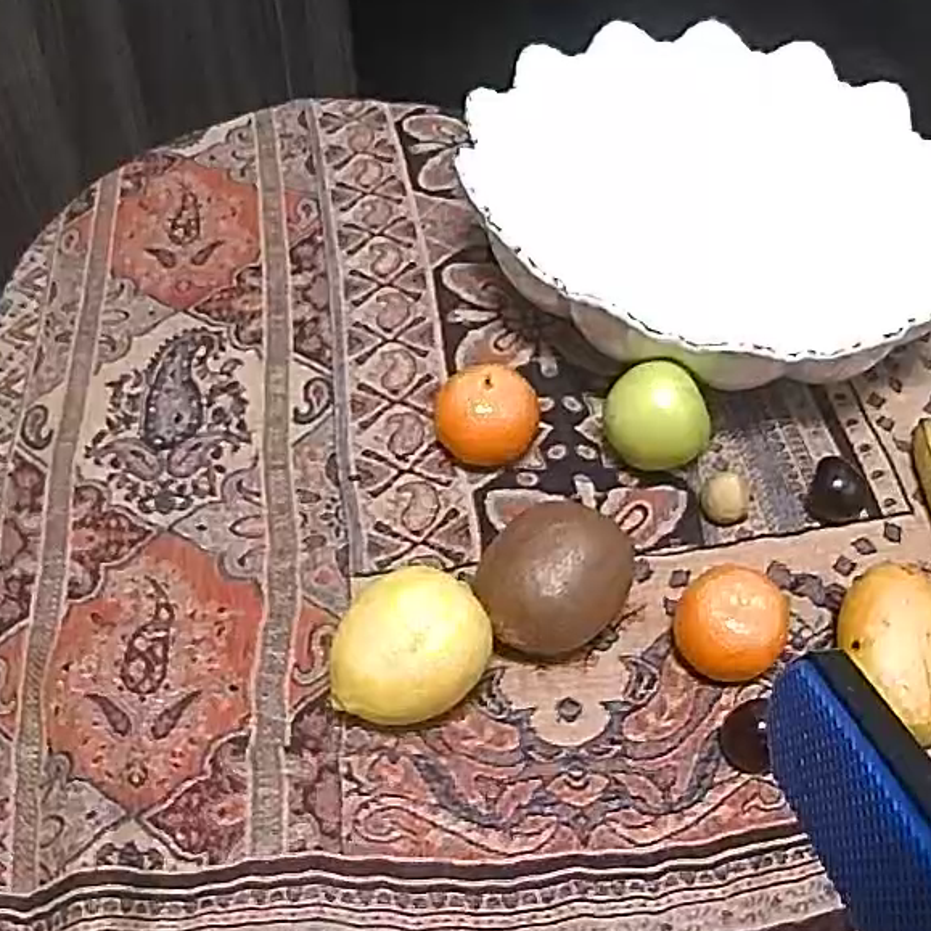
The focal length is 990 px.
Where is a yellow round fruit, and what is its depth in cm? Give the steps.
Position in the image: (415, 635)
Edges: (373, 724), (448, 574)
Apparent size = sqrt((448 - 373)**2 + (724 - 574)**2) = 168 px
Physical size ~ 6.1 cm
Distance from the camera = focal length * physical size / apparent size = 990 * 6.1 / 168 = 35.9 cm
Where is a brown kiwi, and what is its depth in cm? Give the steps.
Position in the image: (557, 578)
Edges: (495, 639), (612, 522)
Apparent size = sqrt((612 - 495)**2 + (639 - 522)**2) = 165 px
Physical size ~ 6.3 cm
Distance from the camera = focal length * physical size / apparent size = 990 * 6.3 / 165 = 37.8 cm
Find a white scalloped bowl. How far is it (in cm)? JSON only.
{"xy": [629, 230], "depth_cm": 53.9}
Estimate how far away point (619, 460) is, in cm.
44.3
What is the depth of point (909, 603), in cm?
33.6
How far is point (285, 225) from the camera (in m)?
0.58
